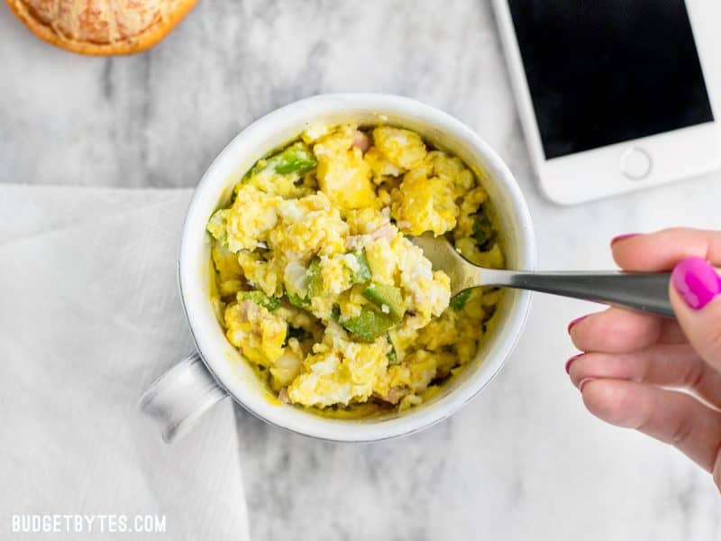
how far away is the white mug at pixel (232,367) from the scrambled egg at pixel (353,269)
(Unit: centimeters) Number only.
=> 4.9
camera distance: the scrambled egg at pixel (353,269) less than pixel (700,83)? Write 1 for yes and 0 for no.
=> 1
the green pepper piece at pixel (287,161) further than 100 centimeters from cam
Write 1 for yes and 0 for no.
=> 0
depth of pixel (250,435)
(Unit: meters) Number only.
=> 0.475
